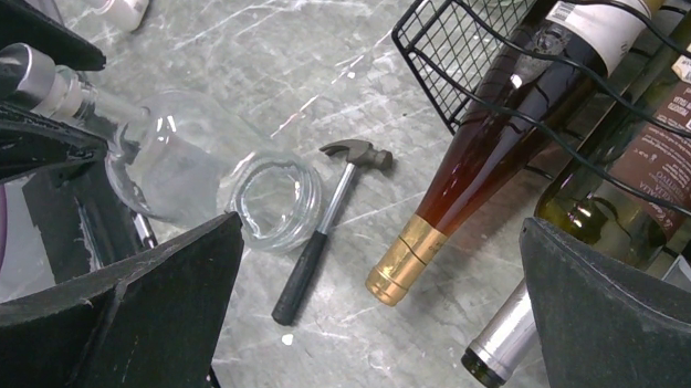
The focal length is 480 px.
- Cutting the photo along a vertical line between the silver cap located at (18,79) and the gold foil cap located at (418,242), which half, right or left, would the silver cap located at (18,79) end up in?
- left
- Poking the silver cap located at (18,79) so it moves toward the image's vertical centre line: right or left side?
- left
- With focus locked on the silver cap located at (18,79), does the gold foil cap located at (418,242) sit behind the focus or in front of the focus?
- behind the focus
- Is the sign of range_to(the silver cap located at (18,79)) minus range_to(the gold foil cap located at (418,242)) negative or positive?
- negative
